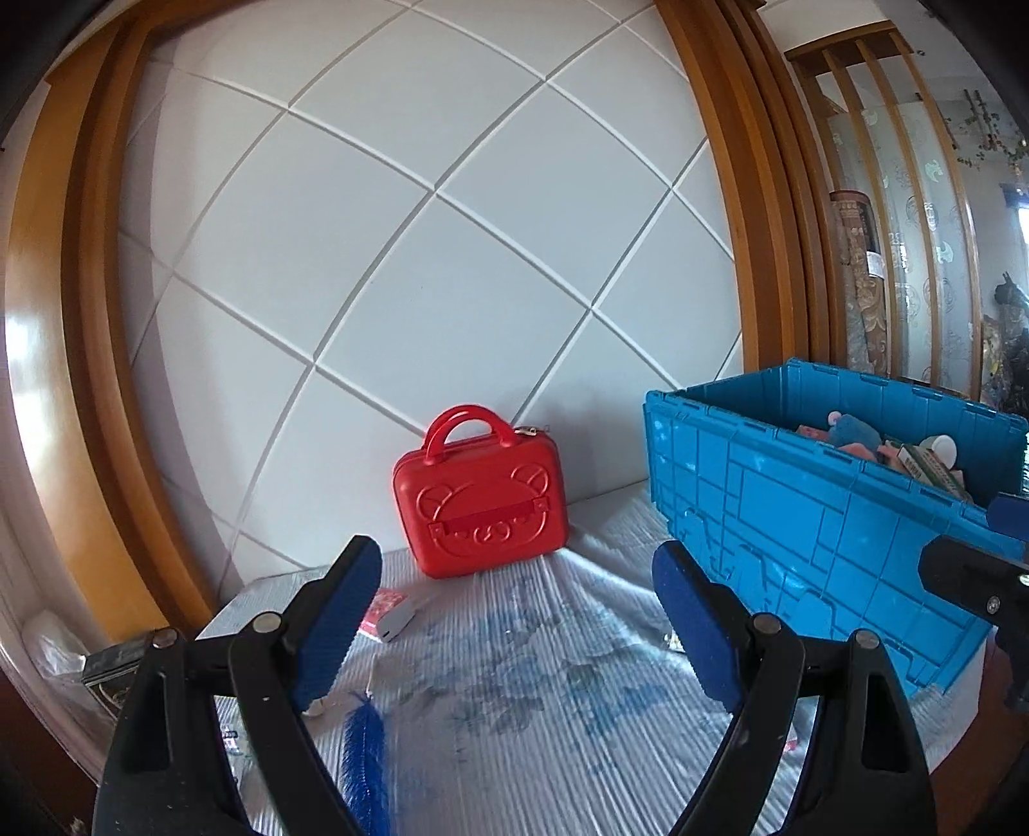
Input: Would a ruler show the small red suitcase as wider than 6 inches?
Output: Yes.
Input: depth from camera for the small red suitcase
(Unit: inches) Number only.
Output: 25.8
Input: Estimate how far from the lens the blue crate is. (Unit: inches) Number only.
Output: 11.7
